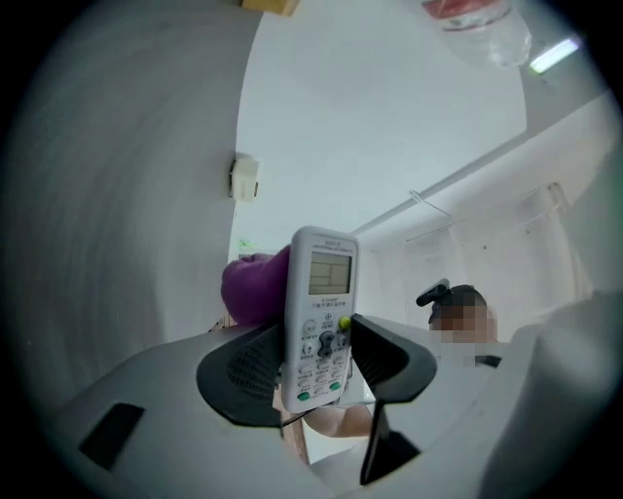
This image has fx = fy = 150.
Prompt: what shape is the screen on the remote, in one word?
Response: rectangular

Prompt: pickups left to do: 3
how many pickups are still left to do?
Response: there are 3 pickups left to do.

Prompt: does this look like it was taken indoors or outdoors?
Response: it looks like it was taken indoors, in a room with pale walls and a ceiling light.

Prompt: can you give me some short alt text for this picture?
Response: a fisheye view of a black-tipped gripper with a white remote control between its jaws and a rounded purple object behind it.

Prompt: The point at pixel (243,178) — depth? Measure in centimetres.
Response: 62.3

